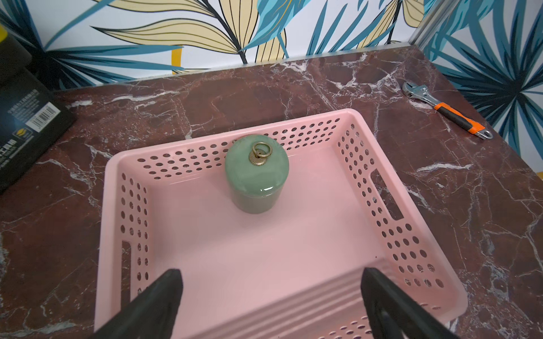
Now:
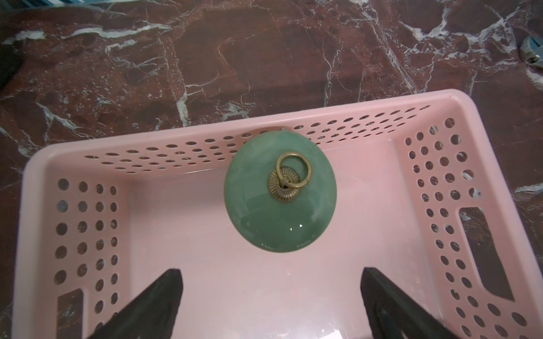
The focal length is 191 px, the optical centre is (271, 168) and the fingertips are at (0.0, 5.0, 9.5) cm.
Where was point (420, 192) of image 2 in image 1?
[352, 173]
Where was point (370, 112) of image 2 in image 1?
[305, 123]
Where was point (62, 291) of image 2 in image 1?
[123, 238]
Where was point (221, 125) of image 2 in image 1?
[219, 135]
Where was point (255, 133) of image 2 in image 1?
[240, 140]
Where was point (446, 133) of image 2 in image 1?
[353, 132]
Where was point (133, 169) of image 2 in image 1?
[160, 174]
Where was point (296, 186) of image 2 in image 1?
[264, 156]
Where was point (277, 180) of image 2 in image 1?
[254, 154]
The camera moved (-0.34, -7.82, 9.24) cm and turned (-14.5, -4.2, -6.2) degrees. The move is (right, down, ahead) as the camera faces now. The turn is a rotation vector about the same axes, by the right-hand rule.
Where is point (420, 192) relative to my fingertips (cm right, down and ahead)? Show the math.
Match in image 1: (352, 173)
Lens distortion: small
With the camera's turn undone = (352, 173) rotated by (14.5, 4.2, 6.2) degrees = (373, 133)
Shift in y = 133 - 192 = -59 px
Pixels from centre = 133 - 168 = -35 px
Depth = (focal length * move down - pixels from centre * move ahead) / shift = (191 * (-7.82) - (-35) * 9.24) / (-59) = (-1493.62 - (-323.4)) / (-59) = -1170.22 / (-59) = 19.8 cm
Right of the camera: about 15.6 cm
Down from the camera: about 2.4 cm
Offset = (right, down, depth) - fingertips = (15.6, 2.4, 19.8) - (0.0, 5.0, 9.5) = (15.6, -2.6, 10.3) cm
Would the fingertips close on that exact spot? no
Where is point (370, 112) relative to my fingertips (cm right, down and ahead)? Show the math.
Match in image 1: (305, 123)
Lens distortion: small
With the camera's turn undone = (305, 123) rotated by (14.5, 4.2, 6.2) degrees = (332, 72)
Shift in y = 72 - 112 = -40 px
Pixels from centre = 72 - 168 = -96 px
Depth = (focal length * move down - pixels from centre * move ahead) / shift = (191 * (-7.82) - (-96) * 9.24) / (-40) = (-1493.62 - (-887.04)) / (-40) = -606.58 / (-40) = 15.2 cm
Right of the camera: about 8.0 cm
Down from the camera: about -4.2 cm
Offset = (right, down, depth) - fingertips = (8.0, -4.2, 15.2) - (0.0, 5.0, 9.5) = (8.0, -9.2, 5.7) cm
Would the fingertips close on that exact spot? no
